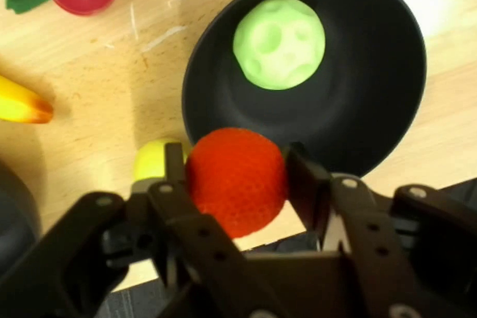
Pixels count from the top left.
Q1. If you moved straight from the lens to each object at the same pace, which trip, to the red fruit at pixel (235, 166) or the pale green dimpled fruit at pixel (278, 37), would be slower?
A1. The pale green dimpled fruit.

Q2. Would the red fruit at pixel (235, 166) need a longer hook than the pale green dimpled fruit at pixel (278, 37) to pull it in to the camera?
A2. No.

